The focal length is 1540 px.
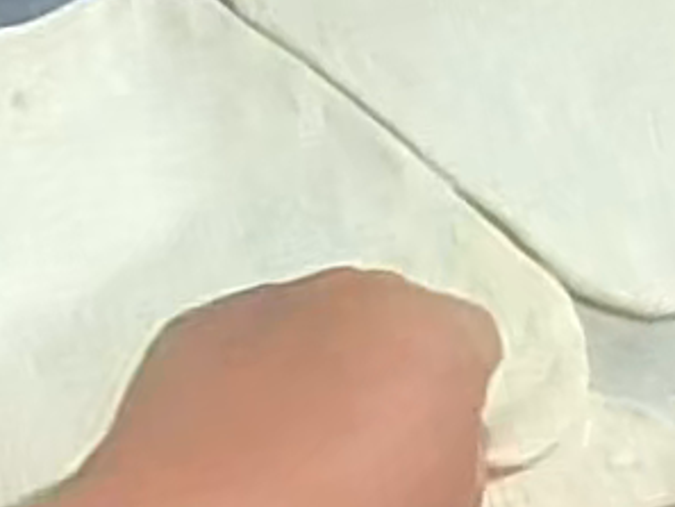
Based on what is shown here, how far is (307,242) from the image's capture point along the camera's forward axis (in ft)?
1.405

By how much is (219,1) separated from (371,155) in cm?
7.5

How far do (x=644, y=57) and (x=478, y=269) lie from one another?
10.0 centimetres

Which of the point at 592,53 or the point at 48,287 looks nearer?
the point at 48,287

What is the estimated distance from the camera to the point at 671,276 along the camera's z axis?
427 millimetres

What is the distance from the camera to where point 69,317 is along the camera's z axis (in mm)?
411

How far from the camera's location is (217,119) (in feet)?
1.487

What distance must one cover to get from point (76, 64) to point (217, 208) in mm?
68

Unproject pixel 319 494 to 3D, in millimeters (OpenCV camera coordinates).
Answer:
(-3, 42, 275)

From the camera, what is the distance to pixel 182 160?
1.456ft

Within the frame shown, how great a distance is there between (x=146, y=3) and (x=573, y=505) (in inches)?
8.08

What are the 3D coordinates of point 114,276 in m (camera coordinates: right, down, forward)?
(-0.060, 0.006, 0.420)

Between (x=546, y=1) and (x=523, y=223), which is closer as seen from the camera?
(x=523, y=223)

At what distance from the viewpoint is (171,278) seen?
0.420m

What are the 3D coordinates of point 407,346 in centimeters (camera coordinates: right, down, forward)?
(1.4, 1.9, 31.1)

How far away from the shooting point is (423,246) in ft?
1.407

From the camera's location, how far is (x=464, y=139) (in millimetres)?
454

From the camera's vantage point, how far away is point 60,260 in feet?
1.385

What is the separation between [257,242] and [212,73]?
63 mm

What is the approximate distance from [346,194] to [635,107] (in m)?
0.096
